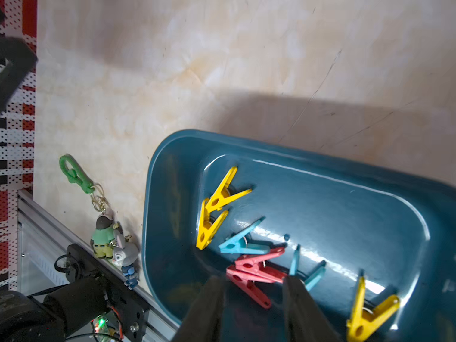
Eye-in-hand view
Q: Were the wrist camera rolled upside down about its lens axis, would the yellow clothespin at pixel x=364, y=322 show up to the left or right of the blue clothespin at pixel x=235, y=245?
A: Left.
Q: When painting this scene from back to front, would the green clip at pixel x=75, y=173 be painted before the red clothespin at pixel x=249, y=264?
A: Yes.
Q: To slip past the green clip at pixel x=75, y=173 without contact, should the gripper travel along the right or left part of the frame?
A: Right.
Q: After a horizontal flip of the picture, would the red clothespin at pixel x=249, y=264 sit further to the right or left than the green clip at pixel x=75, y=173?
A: Left.
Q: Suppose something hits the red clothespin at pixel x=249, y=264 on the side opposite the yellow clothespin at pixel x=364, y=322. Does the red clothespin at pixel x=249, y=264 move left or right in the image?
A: Right.
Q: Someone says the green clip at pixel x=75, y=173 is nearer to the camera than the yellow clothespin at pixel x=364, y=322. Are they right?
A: No.
